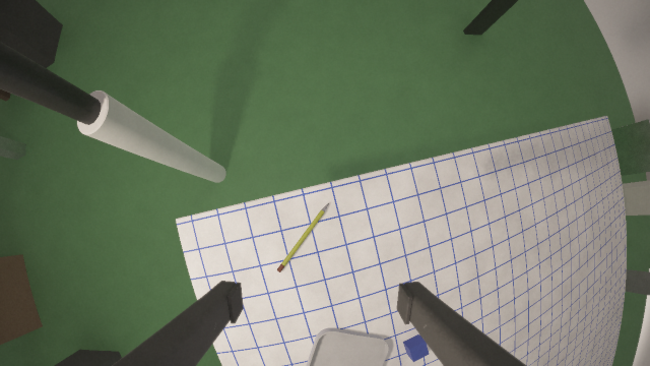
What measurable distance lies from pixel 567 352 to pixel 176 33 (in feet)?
7.657

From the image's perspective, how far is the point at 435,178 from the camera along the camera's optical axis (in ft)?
1.454

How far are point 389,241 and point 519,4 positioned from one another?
109.12 inches

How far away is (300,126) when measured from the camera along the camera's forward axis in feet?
4.467

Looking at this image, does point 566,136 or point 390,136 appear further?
point 390,136

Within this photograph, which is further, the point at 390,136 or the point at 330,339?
the point at 390,136

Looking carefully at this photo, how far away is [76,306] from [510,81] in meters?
3.350

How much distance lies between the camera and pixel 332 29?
1.439 m

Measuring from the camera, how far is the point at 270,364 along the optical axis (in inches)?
15.11

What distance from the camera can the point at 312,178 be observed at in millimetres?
1343

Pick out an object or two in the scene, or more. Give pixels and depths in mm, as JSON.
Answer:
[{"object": "pen", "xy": [302, 239], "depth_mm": 403}, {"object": "cube", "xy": [415, 348], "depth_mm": 381}]

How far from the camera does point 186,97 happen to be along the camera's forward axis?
1313 millimetres

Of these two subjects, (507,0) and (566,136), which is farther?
(507,0)

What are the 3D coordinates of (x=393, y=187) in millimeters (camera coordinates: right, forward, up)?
(112, 433, -7)

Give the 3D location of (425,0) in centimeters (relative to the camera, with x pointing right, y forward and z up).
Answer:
(71.2, 154.5, 129.8)

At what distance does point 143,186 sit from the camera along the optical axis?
124.4 cm

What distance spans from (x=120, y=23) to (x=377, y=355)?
89.82 inches

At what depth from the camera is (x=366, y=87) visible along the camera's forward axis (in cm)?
142.0
